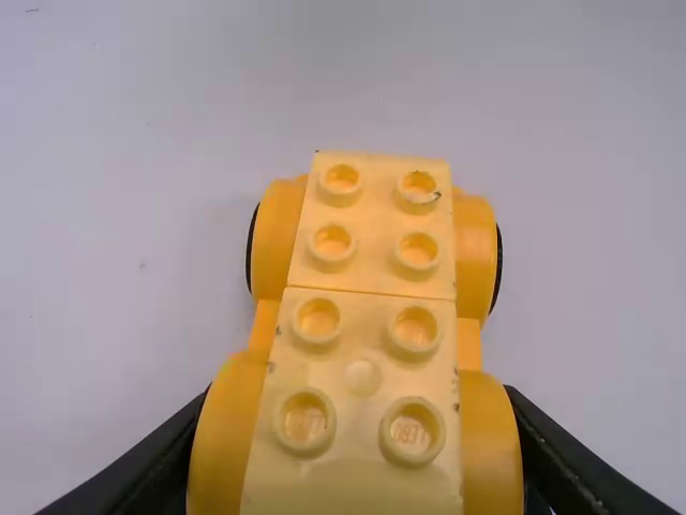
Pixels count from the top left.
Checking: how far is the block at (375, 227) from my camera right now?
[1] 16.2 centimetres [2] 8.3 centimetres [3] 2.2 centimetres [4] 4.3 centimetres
2
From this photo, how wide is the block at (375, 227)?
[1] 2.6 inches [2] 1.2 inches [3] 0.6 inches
2
